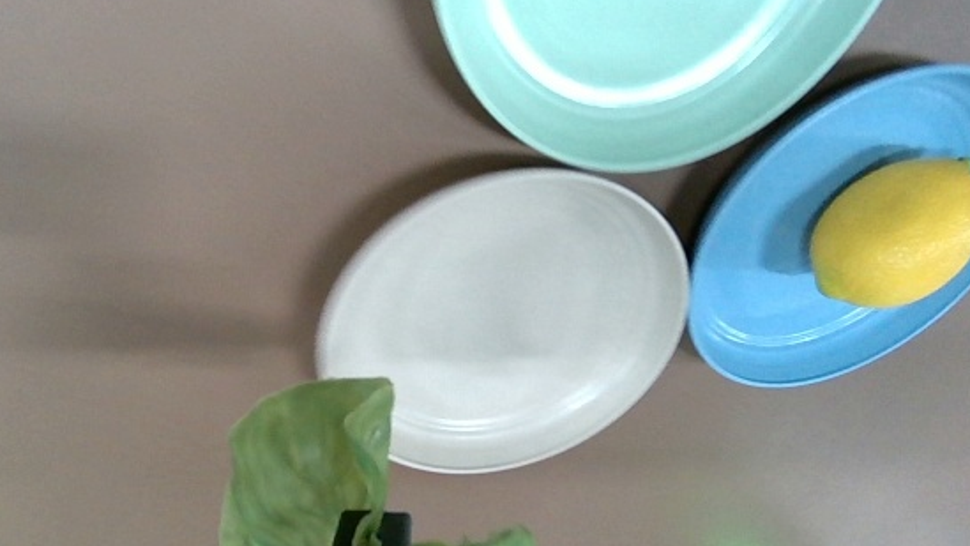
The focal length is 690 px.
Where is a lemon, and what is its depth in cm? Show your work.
Position in the image: (896, 234)
Edges: (893, 163), (893, 304)
Size in pixels = 304 - 163 = 141 px
Actual size ≈ 7.3 cm
Depth = focal length · actual size / size in pixels = 690 · 7.3 / 141 = 35.7 cm
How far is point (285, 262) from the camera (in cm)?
33.2
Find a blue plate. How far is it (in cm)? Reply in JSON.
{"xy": [767, 331], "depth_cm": 41.8}
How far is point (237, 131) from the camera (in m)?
0.290
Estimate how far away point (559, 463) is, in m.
0.462
